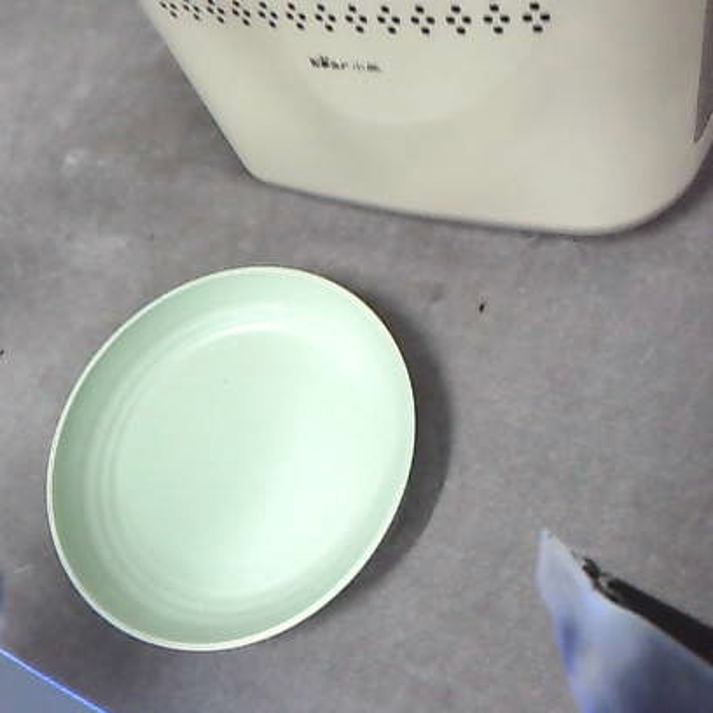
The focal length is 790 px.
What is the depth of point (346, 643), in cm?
35.3
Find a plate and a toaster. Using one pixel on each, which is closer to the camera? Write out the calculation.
Plate: pixel (233, 444), depth ≈ 40.4 cm
Toaster: pixel (551, 114), depth ≈ 29.9 cm
Comparison: 29.9 < 40.4
Answer: toaster
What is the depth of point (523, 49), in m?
0.274
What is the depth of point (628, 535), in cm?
32.6
